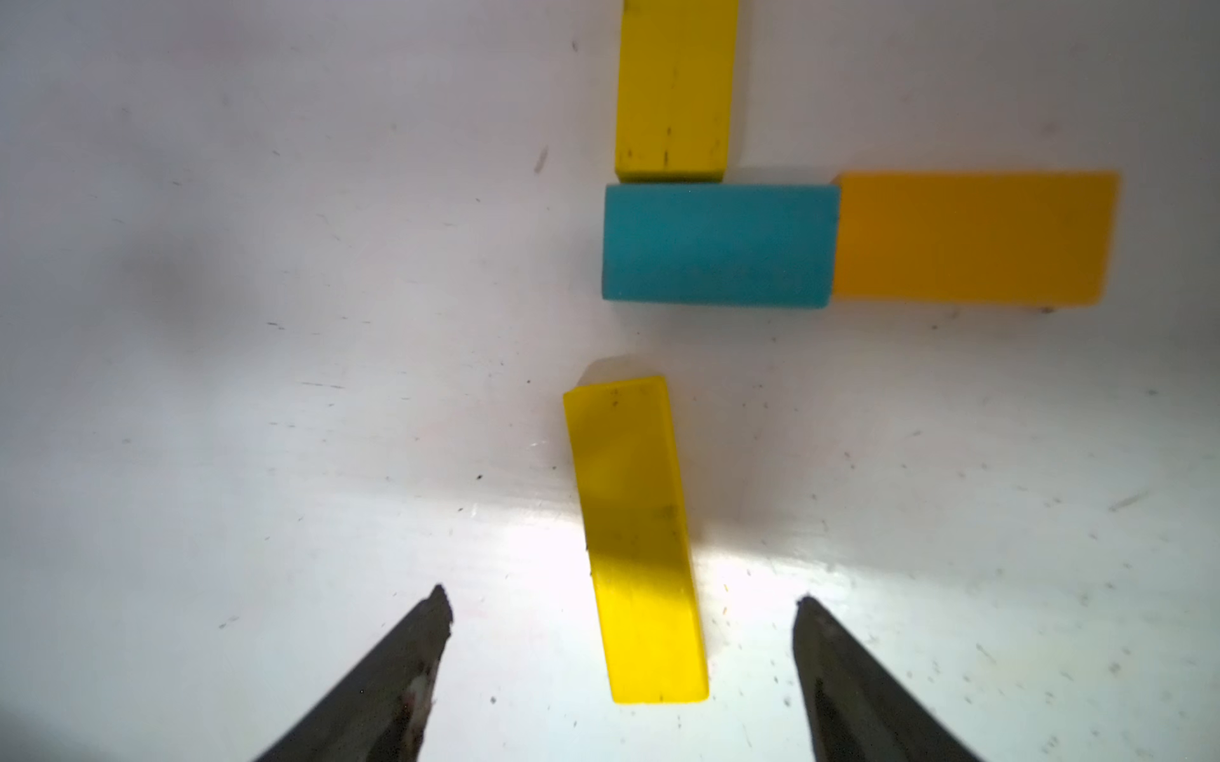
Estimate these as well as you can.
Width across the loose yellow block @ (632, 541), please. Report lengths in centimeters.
3.0 centimeters

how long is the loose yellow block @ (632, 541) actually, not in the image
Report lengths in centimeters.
9.3 centimeters

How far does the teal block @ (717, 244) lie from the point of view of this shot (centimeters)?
11.3 centimeters

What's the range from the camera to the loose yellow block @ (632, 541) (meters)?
0.125 meters

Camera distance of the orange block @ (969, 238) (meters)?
0.104 meters

